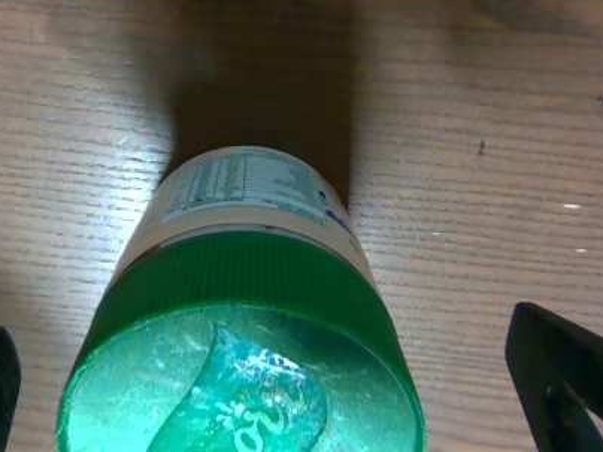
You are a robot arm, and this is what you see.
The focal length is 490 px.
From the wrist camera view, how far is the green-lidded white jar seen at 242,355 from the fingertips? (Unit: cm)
Close to 1.7 cm.
